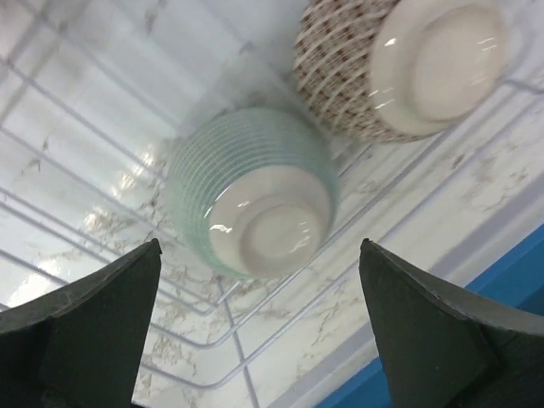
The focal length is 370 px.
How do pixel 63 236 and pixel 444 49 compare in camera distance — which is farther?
pixel 63 236

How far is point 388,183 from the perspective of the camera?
0.967ft

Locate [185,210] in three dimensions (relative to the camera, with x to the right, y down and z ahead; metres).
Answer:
(-0.047, 0.003, 0.202)

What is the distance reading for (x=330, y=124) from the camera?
0.223 metres

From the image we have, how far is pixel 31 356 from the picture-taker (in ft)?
0.219

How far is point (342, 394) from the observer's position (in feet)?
1.315

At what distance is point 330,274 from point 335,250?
0.025 metres

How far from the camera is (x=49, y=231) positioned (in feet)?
0.817

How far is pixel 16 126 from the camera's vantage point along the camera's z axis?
0.214m

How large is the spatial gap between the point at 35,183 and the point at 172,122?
0.096 m

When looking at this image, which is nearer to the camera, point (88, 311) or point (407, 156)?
point (88, 311)

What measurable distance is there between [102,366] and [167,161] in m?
0.167

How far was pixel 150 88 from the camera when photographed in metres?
0.221

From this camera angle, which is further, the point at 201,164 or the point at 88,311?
the point at 201,164

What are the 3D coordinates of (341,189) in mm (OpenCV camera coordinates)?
(54, -11, 287)

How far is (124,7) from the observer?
198 mm

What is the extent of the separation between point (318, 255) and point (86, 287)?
9.28 inches
